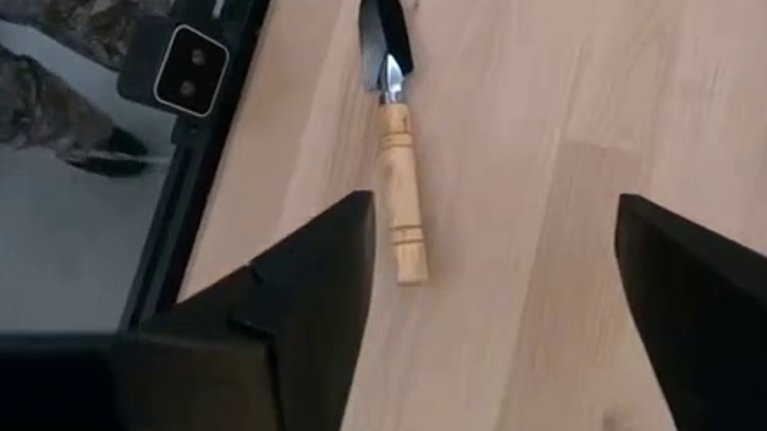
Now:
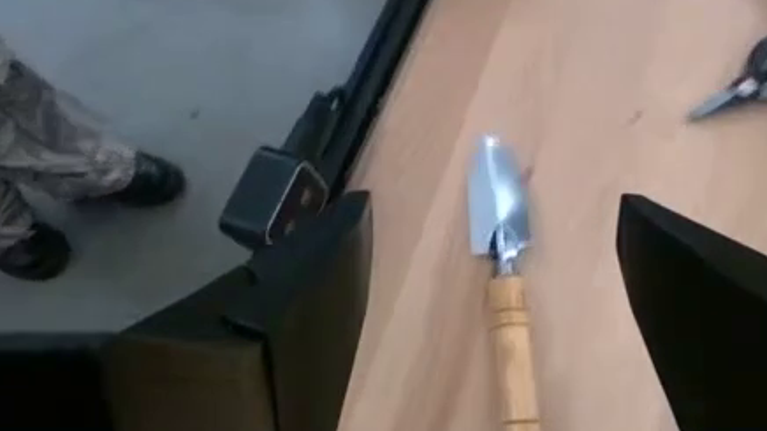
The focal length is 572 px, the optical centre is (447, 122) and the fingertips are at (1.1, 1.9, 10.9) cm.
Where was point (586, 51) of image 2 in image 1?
out of view
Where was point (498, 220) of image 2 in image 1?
[382, 55]
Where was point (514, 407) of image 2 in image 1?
[398, 215]
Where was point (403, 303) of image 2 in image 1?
[308, 139]
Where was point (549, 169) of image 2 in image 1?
out of view
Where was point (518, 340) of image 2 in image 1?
[399, 159]
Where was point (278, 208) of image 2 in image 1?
[164, 64]
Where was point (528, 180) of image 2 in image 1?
[414, 13]
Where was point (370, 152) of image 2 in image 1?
[272, 8]
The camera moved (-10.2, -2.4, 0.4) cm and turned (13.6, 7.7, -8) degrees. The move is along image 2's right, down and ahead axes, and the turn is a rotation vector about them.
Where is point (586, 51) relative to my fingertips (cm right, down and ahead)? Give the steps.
Same point in image 1: out of view, so can't triangulate
Depth: about 35.6 cm
Right of the camera = (x - centre x) * depth / focal length = (586 - 447) * 35.6 / 572 = 8.7 cm
Down from the camera = (y - centre y) * depth / focal length = (51 - 122) * 35.6 / 572 = -4.4 cm
Offset = (right, down, depth) - fingertips = (8.7, -4.4, 35.6) - (1.1, 1.9, 10.9) = (7.6, -6.3, 24.7) cm
Between the fingers? no
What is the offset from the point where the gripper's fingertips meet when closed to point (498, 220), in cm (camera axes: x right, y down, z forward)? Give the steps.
Same point in image 1: (382, 55)
Lens distortion: small
With the camera's turn undone = (382, 55) rotated by (-13.6, -7.7, 8) degrees = (303, 177)
Disparity in x = 303 - 498 = -195 px
Pixels from centre = 303 - 447 = -144 px
Depth = (focal length * move right - pixels from centre * move ahead) / disparity = (572 * (-10.2) - (-144) * 0.4) / (-195) = (-5834.4 - (-57.6)) / (-195) = -5776.8 / (-195) = 29.6 cm
Right of the camera = (x - centre x) * depth / focal length = (498 - 447) * 29.6 / 572 = 2.6 cm
Down from the camera = (y - centre y) * depth / focal length = (220 - 122) * 29.6 / 572 = 5.1 cm
Offset = (right, down, depth) - fingertips = (2.6, 5.1, 29.6) - (1.1, 1.9, 10.9) = (1.5, 3.2, 18.7) cm
Between the fingers? no
